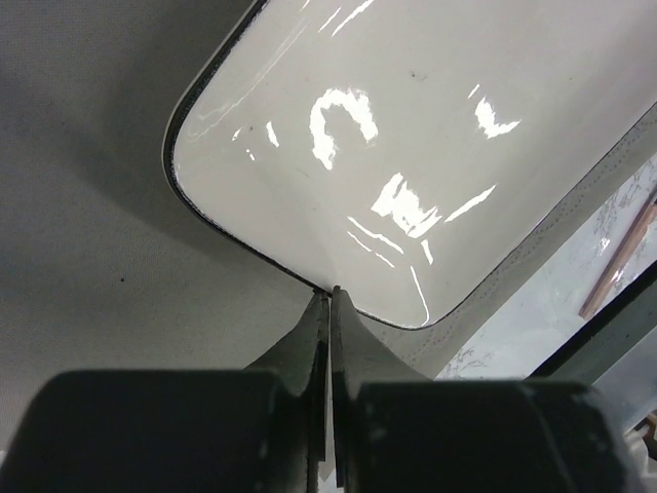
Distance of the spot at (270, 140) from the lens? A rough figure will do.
0.14 m
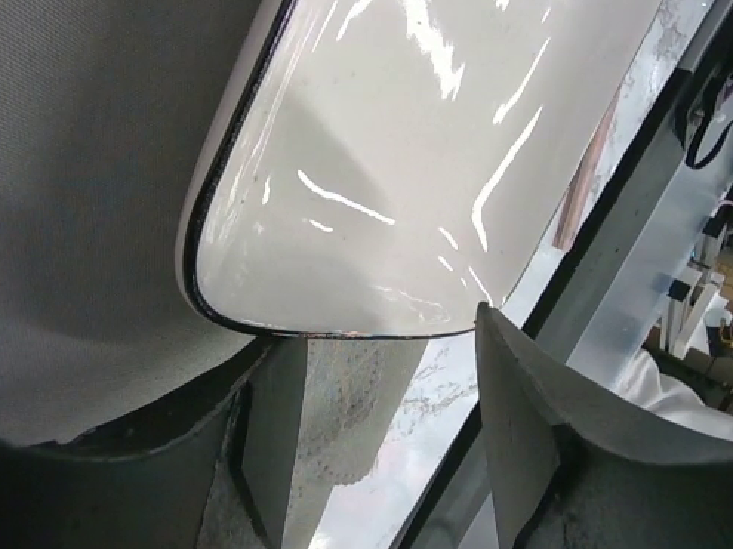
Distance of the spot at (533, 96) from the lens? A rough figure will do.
0.22 m
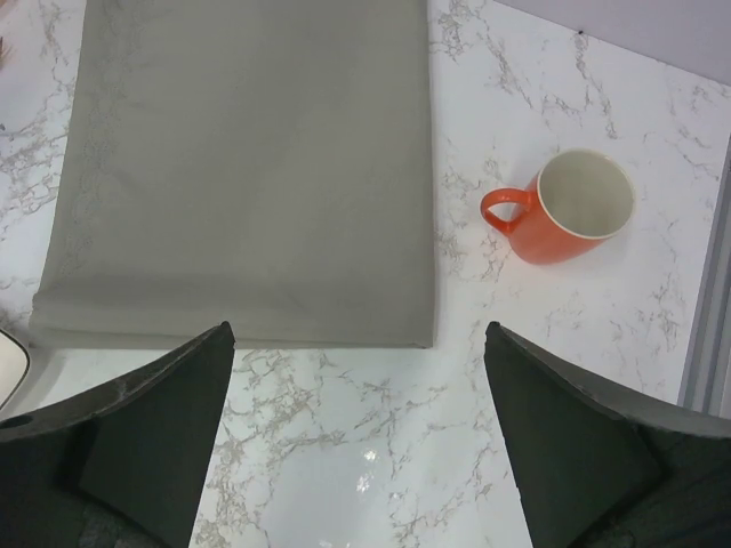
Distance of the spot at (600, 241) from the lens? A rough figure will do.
0.35 m
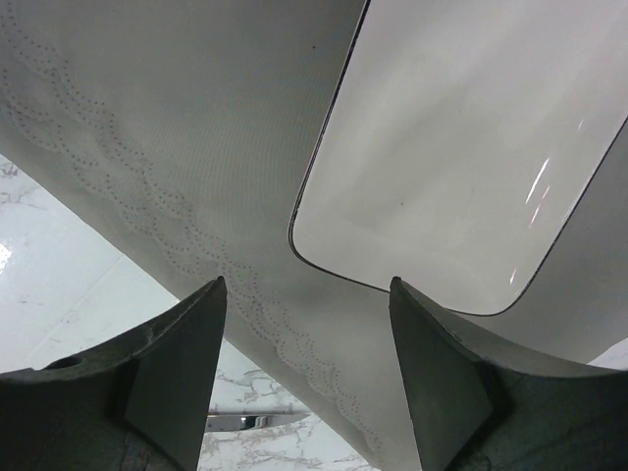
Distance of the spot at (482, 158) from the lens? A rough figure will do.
0.24 m
